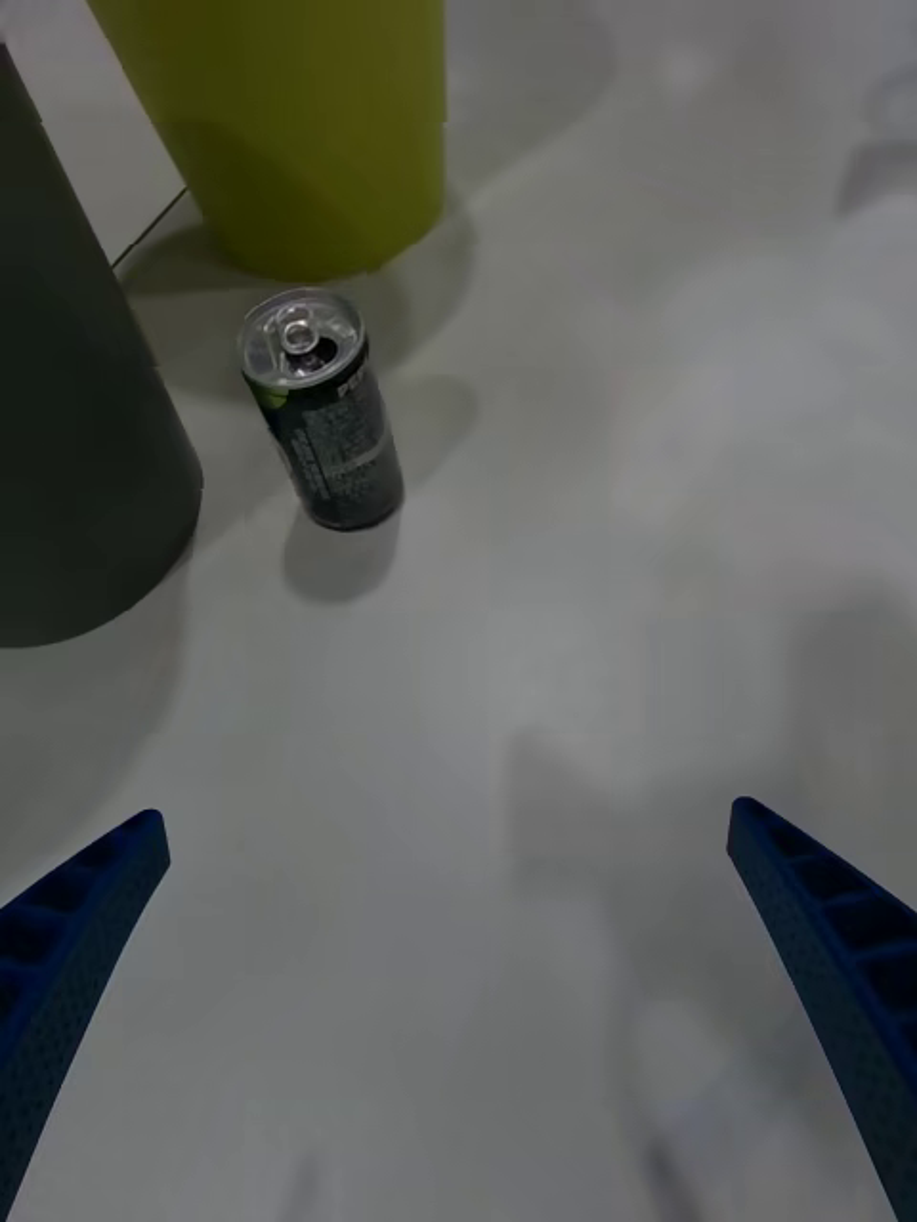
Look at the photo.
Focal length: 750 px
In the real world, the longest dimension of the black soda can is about 4.3 in.
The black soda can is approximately 1.9 in in width.
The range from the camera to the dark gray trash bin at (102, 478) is 12.1 in.
